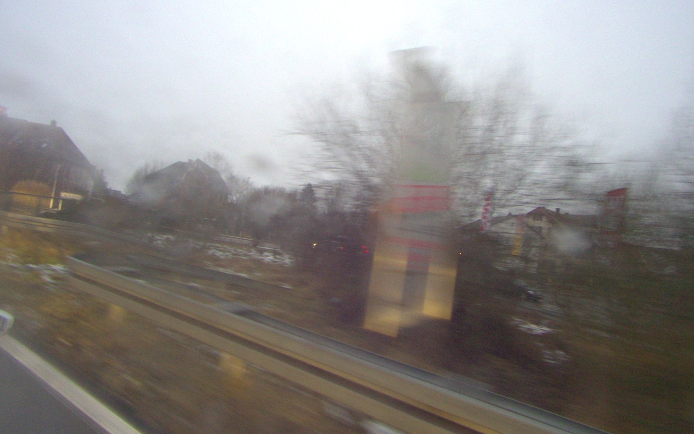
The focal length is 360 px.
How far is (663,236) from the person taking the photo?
2.94 meters

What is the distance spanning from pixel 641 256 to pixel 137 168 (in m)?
43.3

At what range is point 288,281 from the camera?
401 inches

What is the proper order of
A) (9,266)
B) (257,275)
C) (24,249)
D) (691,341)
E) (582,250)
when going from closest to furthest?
(691,341)
(582,250)
(9,266)
(24,249)
(257,275)

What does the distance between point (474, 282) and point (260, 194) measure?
49233 millimetres

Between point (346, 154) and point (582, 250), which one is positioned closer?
point (582, 250)

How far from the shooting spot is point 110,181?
27.6m

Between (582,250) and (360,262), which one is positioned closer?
(582,250)

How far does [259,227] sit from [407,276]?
23803 millimetres

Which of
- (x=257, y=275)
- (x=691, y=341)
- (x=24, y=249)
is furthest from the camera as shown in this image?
(x=257, y=275)

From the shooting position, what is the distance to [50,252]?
780 cm

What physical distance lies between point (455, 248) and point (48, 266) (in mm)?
8262

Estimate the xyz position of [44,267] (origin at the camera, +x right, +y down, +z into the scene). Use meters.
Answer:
(-6.23, 0.80, 7.31)

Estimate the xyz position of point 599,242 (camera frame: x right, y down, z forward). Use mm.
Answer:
(2521, 148, 3591)

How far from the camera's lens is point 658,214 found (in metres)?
2.98

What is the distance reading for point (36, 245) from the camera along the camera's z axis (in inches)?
310

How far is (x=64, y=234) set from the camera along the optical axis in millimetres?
8671

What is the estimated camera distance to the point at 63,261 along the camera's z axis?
308 inches

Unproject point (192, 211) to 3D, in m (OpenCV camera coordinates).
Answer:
(-10.74, -1.02, 24.58)

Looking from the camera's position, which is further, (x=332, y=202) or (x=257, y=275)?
(x=257, y=275)

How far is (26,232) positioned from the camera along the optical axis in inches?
314

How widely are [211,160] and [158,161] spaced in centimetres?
1877

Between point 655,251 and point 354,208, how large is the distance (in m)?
4.69
